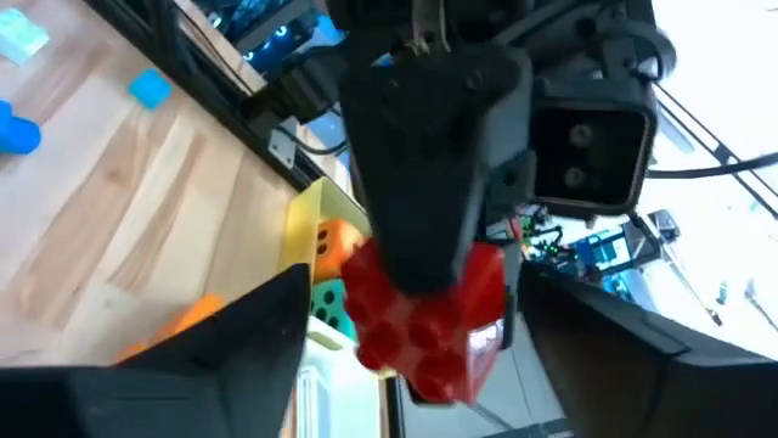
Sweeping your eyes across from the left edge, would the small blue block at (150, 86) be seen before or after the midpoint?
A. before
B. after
A. before
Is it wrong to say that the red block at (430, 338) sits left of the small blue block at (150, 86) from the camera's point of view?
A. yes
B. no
A. yes
